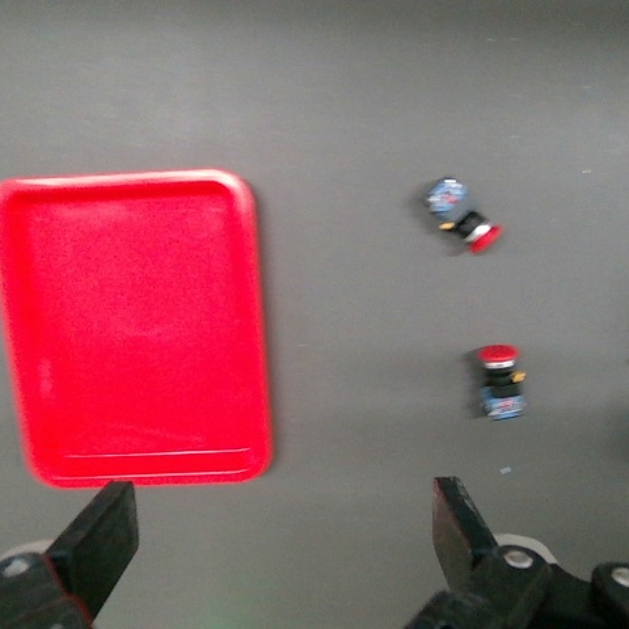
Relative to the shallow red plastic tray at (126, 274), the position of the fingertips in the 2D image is lower.
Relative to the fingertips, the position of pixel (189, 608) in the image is lower.
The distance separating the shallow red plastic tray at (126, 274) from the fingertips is 17 inches.
